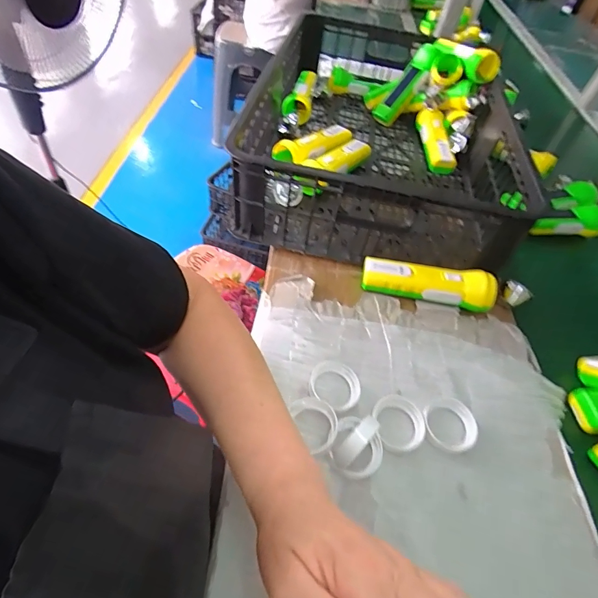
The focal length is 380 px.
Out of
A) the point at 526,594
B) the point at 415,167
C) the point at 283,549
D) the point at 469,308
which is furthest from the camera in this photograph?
the point at 415,167

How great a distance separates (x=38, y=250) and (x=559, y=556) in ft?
1.441

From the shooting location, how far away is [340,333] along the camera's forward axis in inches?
17.84

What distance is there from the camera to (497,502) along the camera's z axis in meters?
0.348

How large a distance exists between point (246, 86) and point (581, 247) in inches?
62.63

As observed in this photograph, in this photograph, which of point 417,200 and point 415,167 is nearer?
point 417,200

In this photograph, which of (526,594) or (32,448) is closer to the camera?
(32,448)

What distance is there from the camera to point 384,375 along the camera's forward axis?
1.369 feet

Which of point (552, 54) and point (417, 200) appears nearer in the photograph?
point (417, 200)

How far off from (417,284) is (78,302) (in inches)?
14.99

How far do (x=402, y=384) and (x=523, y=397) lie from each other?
13.3cm

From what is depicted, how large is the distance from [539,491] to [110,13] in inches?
112.84

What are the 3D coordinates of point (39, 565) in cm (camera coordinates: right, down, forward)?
(-10.1, 10.4, 14.7)

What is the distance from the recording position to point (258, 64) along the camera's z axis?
137.8 centimetres

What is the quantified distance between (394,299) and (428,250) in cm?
9.9

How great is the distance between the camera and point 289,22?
1248 mm

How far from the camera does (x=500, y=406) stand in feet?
1.339

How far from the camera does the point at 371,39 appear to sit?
719 millimetres

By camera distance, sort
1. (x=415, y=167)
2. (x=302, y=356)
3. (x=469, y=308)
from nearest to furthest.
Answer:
1. (x=302, y=356)
2. (x=469, y=308)
3. (x=415, y=167)

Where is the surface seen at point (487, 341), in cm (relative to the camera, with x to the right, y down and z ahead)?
(22.9, 5.2, 46.0)

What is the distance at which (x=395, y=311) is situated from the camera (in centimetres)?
47.8

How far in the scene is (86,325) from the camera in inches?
7.87

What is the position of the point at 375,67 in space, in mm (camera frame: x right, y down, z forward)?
(157, -475, 767)
